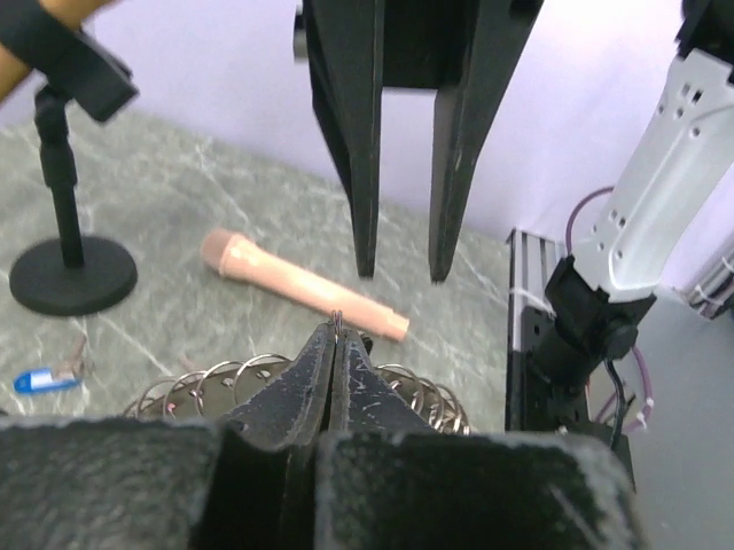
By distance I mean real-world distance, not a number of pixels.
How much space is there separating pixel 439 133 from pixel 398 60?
0.119 feet

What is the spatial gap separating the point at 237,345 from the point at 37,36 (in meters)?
0.290

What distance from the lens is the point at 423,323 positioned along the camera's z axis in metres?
0.568

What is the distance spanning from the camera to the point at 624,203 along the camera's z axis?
39.8 cm

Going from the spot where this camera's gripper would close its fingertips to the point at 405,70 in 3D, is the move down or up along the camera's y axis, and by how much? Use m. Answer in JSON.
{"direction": "up", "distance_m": 0.093}

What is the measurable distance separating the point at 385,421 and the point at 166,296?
1.536 ft

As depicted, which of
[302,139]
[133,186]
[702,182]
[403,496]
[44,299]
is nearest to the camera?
[403,496]

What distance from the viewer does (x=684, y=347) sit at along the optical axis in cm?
65.7

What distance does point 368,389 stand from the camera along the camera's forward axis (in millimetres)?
95

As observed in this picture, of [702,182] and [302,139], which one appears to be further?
[302,139]

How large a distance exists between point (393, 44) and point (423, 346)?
0.406 metres

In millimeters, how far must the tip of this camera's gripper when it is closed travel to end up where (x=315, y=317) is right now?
385

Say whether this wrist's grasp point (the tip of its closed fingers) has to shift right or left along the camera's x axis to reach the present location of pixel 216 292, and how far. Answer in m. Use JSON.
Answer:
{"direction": "left", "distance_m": 0.151}

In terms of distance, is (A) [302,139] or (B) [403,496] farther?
(A) [302,139]

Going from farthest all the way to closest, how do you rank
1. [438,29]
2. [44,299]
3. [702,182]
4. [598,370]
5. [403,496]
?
[598,370] > [44,299] > [702,182] > [438,29] > [403,496]

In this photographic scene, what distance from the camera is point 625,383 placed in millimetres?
573

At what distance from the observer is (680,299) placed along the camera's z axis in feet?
2.462

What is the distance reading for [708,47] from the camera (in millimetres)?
321

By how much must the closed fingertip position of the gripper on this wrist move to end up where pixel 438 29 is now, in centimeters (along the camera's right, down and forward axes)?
(3.2, -9.9, 1.4)

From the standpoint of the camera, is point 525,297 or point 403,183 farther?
point 403,183

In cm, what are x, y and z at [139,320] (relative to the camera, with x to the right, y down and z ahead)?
(-21.8, 4.3, 46.8)

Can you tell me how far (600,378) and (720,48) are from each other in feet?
1.207

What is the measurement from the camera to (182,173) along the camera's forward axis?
674 mm

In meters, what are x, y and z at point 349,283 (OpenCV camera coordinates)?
(-0.021, 0.010, 0.586)

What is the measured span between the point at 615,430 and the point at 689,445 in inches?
3.91

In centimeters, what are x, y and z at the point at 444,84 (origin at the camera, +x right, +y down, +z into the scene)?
(2.5, -6.3, 16.3)

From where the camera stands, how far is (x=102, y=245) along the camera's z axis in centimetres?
50.7
